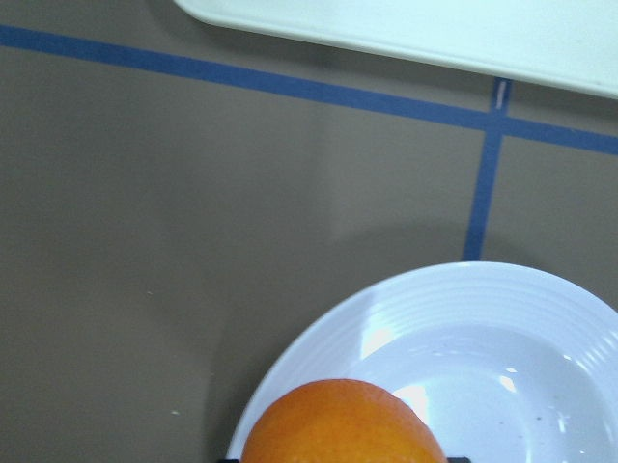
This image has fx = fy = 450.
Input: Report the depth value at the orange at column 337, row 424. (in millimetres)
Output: 136
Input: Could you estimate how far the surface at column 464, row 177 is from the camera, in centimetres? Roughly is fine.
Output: 24
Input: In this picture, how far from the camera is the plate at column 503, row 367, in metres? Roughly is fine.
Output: 0.23
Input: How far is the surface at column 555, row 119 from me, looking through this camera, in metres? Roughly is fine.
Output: 0.25
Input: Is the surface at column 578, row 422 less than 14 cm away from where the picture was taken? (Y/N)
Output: N
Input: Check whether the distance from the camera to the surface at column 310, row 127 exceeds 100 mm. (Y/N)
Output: Y
